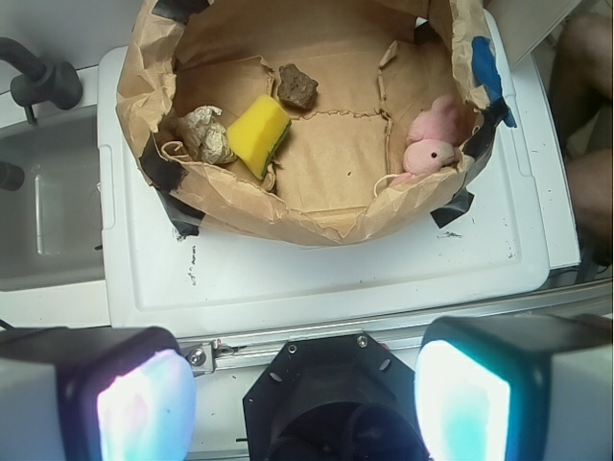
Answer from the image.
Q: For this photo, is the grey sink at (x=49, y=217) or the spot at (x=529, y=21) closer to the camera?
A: The spot at (x=529, y=21)
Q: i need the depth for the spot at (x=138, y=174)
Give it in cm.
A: About 29.7 cm
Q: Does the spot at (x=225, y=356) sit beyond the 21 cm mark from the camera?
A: Yes
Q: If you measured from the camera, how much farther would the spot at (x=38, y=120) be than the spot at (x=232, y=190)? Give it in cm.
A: About 16.4 cm
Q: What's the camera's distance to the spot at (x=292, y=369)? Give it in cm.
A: About 25.9 cm
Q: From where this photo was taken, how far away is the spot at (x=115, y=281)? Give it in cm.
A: About 28.8 cm
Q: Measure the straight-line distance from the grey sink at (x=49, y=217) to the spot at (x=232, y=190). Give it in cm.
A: About 33.8 cm
